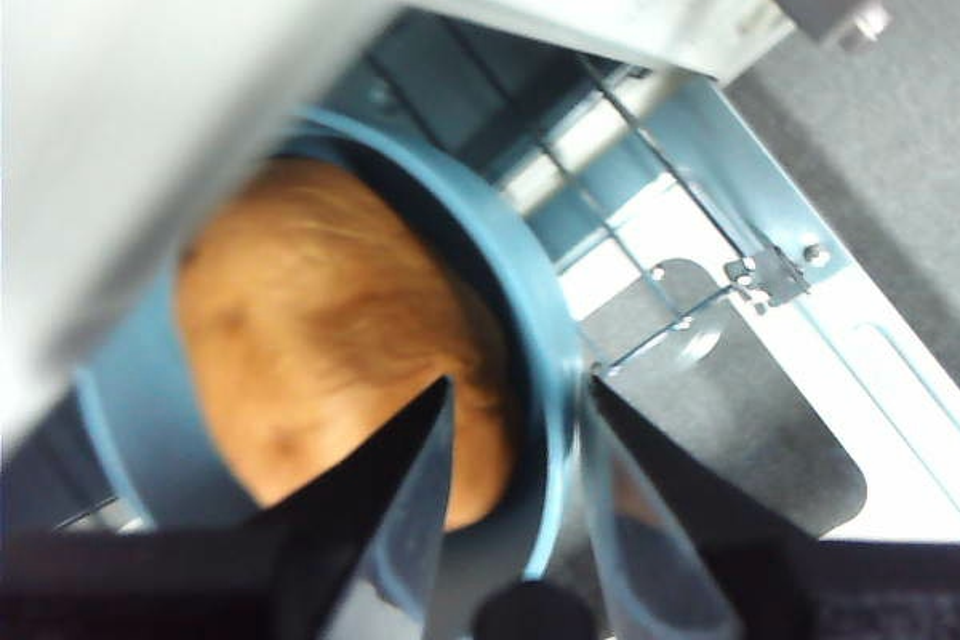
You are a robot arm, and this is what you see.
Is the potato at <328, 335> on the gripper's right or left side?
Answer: left
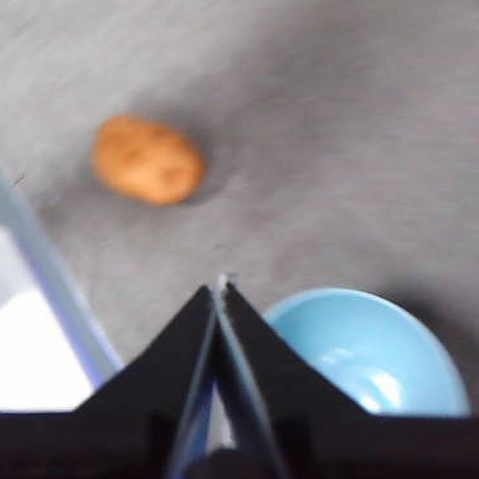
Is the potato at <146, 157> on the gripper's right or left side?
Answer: left
